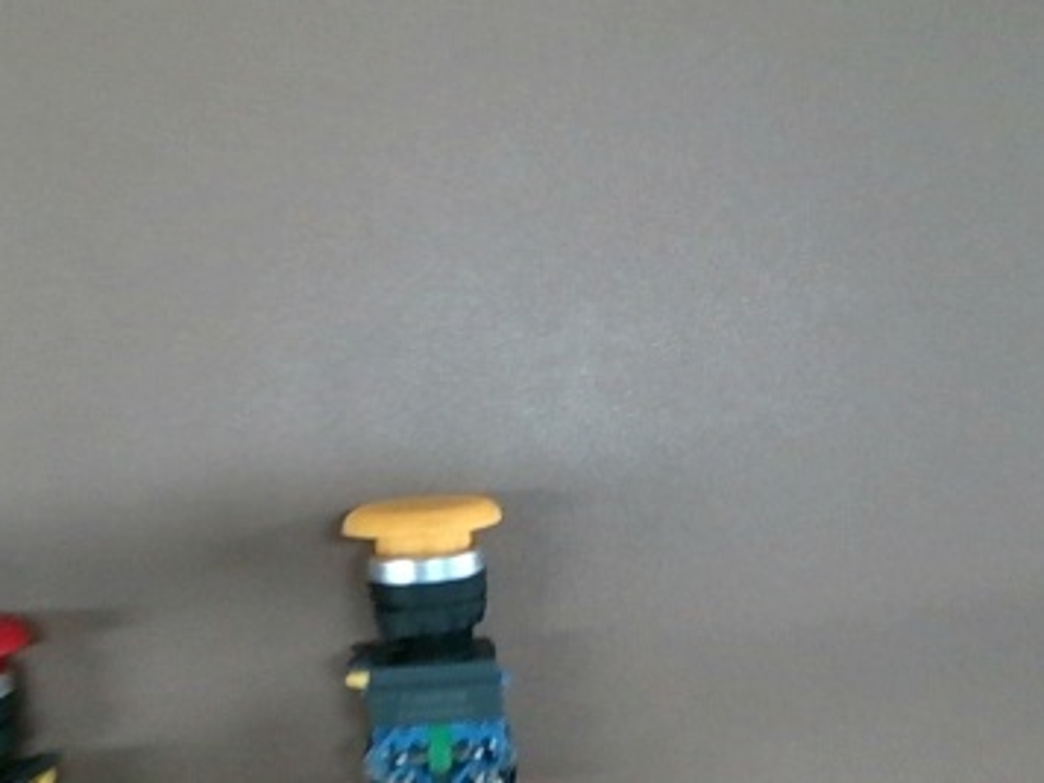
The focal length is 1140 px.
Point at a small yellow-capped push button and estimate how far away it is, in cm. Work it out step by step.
Location: (417, 526)
Endpoints: (344, 526), (491, 526)
Size in the image = 491 - 344 = 147 px
Real size ~ 3.7 cm
Distance = focal length * real size / size in the image = 1140 * 3.7 / 147 = 28.7 cm
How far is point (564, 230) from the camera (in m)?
0.306
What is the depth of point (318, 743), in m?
0.310
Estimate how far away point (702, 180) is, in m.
0.308
